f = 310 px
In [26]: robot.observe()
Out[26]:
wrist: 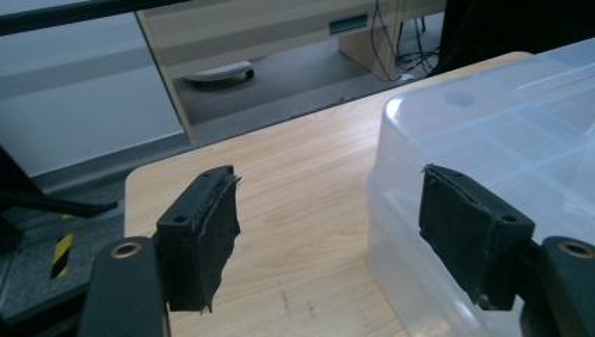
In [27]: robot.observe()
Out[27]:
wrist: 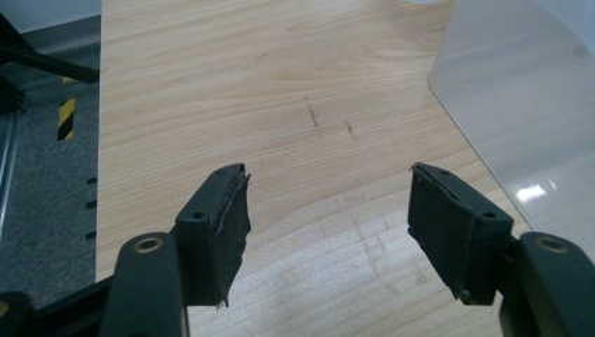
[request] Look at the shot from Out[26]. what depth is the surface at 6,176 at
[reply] Seen from the camera, the surface at 6,176 lies at a depth of 101.3 cm.
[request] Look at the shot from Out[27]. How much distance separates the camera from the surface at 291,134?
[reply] In camera coordinates, the surface at 291,134 has a depth of 23.9 cm.
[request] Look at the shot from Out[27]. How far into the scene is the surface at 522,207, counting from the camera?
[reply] The image puts the surface at 522,207 at a depth of 21.4 cm.
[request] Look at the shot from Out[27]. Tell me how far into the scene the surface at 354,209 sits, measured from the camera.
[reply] The image puts the surface at 354,209 at a depth of 20.1 cm.
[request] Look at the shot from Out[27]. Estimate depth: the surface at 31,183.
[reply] The camera's distance to the surface at 31,183 comes out to 88.3 cm.
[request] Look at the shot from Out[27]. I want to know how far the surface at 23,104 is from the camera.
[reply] Looking through the camera, the surface at 23,104 is about 105.5 cm away.
